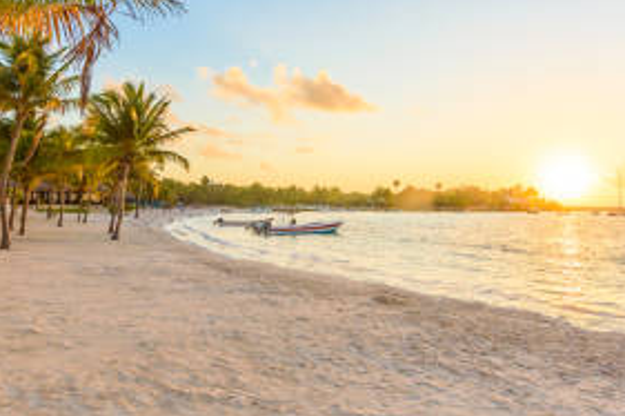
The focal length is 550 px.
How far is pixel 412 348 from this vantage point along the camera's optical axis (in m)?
7.35

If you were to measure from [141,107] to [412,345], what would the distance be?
2232 centimetres

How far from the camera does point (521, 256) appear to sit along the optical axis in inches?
1124

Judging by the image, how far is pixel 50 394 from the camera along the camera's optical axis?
484 centimetres

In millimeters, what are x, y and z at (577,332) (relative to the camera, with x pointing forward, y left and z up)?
(9176, -4266, -1936)

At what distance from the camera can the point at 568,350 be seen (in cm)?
776

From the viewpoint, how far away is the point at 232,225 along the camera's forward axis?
2211 inches

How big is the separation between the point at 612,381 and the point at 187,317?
18.6 feet

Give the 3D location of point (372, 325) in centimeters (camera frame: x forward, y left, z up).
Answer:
(877, -92, -174)

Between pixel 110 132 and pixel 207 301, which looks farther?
pixel 110 132

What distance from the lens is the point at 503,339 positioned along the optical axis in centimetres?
826

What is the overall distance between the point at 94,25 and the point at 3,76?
1466 centimetres

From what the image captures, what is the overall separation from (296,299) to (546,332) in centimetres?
451

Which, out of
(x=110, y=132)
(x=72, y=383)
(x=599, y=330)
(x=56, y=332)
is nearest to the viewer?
(x=72, y=383)

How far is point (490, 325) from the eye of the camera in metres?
9.33

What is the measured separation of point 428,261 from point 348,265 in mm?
4751

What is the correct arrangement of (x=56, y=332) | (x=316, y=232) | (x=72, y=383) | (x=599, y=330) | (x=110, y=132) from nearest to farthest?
(x=72, y=383), (x=56, y=332), (x=599, y=330), (x=110, y=132), (x=316, y=232)

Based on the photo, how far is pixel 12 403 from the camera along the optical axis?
15.0 ft

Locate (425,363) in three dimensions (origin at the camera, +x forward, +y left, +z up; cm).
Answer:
(658, -130, -173)

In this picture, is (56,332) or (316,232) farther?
(316,232)

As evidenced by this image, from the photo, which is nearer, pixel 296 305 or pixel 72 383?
pixel 72 383

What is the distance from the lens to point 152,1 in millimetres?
6253

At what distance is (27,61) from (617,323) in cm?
1806
